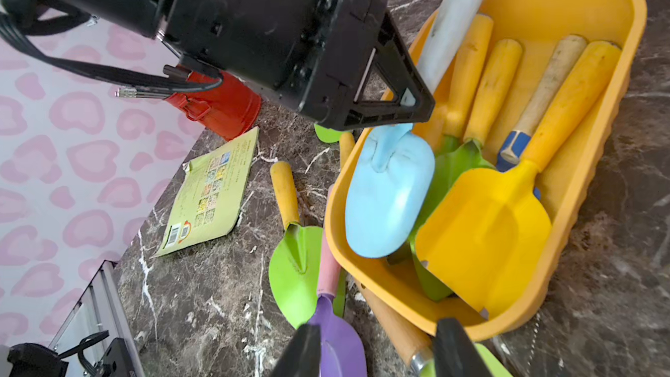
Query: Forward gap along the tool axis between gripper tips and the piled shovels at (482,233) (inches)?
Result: 4.5 in.
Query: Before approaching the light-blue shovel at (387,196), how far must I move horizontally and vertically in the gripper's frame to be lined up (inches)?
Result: Right: 0.4 in, down: 1.7 in.
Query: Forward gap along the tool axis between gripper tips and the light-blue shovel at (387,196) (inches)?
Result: 5.2 in.
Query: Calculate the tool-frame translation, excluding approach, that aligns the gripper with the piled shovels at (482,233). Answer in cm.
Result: Right: 7.3 cm, down: 5.8 cm.
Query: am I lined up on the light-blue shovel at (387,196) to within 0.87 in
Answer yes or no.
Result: No.
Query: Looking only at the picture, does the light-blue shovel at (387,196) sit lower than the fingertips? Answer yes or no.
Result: No.
